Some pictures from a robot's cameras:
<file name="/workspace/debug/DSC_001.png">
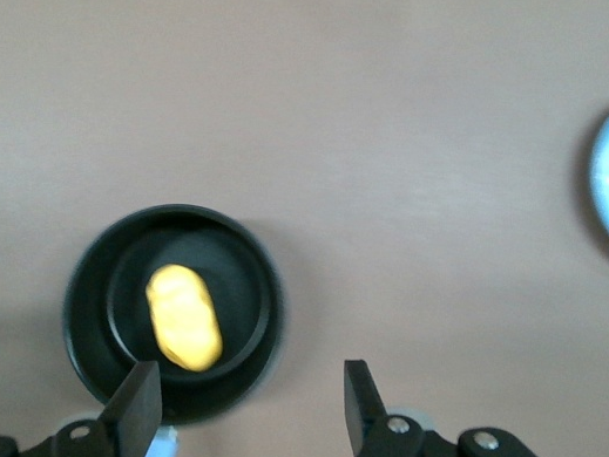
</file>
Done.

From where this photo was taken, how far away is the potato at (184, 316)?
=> ~14.5 inches
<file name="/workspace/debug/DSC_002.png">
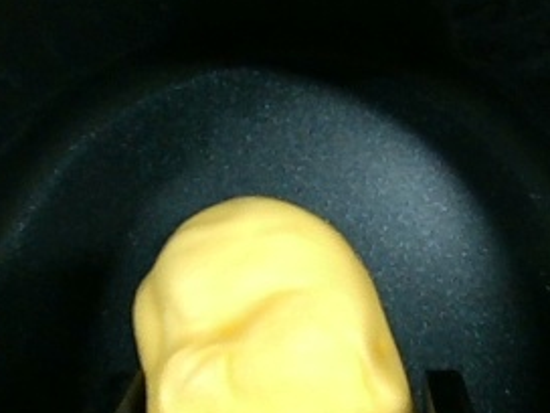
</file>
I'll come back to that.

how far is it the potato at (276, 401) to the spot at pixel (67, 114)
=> ~3.4 inches
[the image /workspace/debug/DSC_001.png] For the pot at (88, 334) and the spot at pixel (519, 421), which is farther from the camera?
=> The spot at pixel (519, 421)
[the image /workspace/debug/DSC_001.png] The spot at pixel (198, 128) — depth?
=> ~17.1 inches
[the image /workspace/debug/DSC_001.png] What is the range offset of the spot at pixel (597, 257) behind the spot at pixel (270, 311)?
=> ~3.0 inches
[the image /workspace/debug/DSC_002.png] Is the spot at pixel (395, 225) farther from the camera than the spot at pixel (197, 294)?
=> Yep
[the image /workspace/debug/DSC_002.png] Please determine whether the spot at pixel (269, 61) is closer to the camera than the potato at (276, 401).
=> Nope
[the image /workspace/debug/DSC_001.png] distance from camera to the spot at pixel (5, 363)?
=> ~15.9 inches
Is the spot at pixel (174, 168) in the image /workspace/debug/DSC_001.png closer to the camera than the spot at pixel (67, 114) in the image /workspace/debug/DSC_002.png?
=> Nope
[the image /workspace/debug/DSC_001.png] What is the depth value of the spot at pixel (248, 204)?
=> ~17.2 inches
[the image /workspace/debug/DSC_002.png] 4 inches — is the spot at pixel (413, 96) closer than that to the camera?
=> Nope
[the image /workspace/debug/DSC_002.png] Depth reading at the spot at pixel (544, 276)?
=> ~7.3 inches
